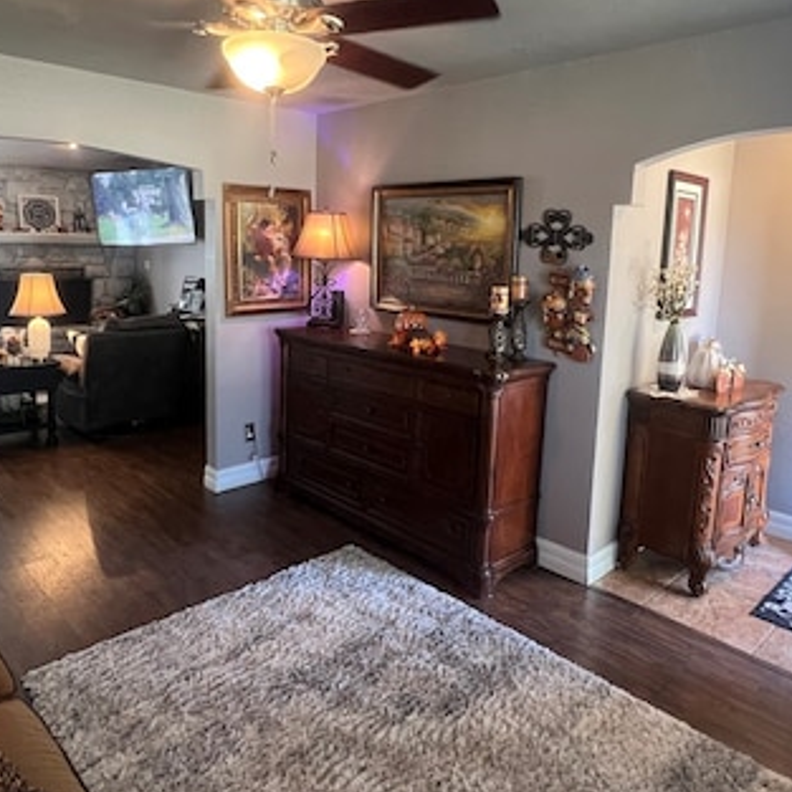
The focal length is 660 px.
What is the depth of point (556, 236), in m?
3.172
